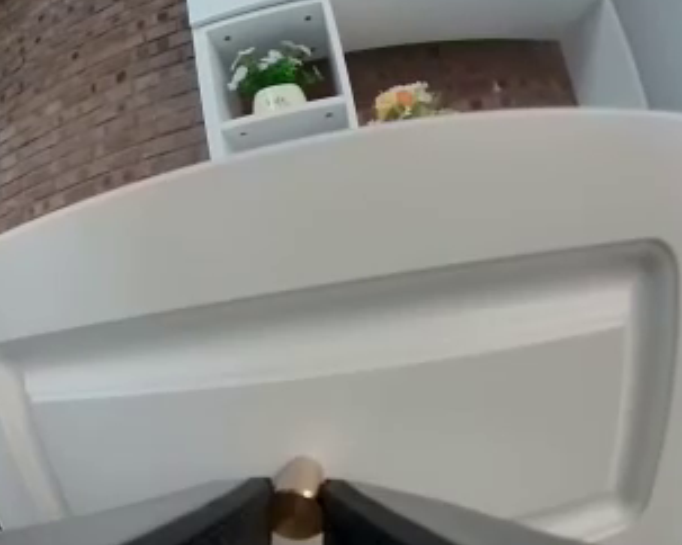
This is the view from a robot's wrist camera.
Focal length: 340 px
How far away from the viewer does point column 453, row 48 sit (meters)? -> Roughly 0.938 m.
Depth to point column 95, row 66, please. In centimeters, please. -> Roughly 91.8 cm.
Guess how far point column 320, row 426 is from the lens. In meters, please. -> Roughly 0.102 m.
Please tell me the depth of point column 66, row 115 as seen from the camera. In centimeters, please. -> Roughly 92.1 cm.
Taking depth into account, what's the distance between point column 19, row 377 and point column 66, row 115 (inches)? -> Roughly 51.4 in.
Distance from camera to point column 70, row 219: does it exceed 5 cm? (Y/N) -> Y.
